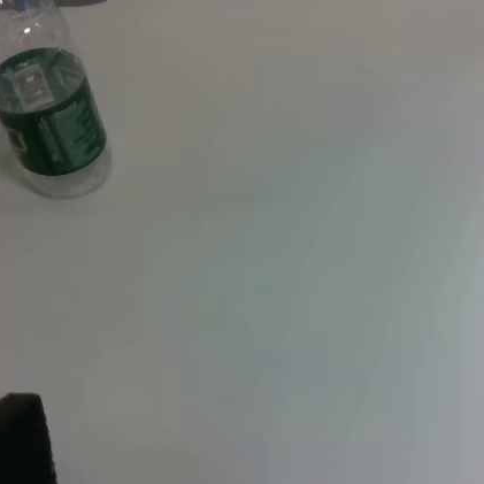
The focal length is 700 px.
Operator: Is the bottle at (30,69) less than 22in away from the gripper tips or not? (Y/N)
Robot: Y
